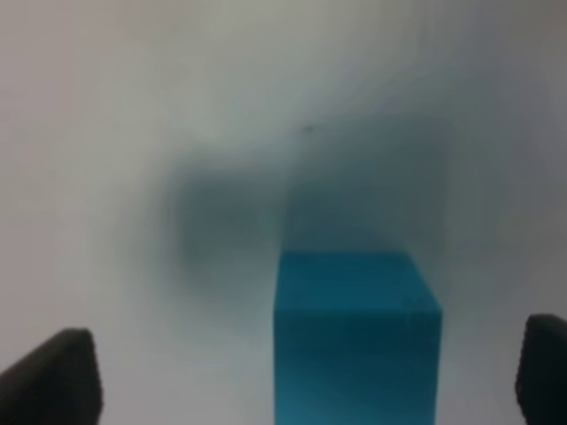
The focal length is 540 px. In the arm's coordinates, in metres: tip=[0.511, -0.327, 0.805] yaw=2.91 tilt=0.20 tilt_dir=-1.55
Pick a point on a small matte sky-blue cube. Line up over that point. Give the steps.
Small matte sky-blue cube: pixel (355, 336)
Spot straight below the gripper: (296, 332)
Offset right in the picture ≈ 0.015 m
Offset up in the picture ≈ -0.002 m
Picture right, in the arm's axes = (cos(yaw), sin(yaw)) = (cos(2.91), sin(2.91)) = (-0.973, 0.230)
Picture up, in the arm's axes = (-sin(yaw), cos(yaw)) = (-0.230, -0.973)
Move = offset right · picture right + offset up · picture up = 0.015 · (-0.973, 0.230) + (-0.002) · (-0.230, -0.973) = (-0.014, 0.005) m
Goal = tip + move = (0.511, -0.327) + (-0.014, 0.005) = (0.497, -0.322) m
Length of the move = √((-0.014)² + 0.005²) = 0.015 m
Lined up to begin with (within 0.02 m)? 0.015 < 0.02, so yes
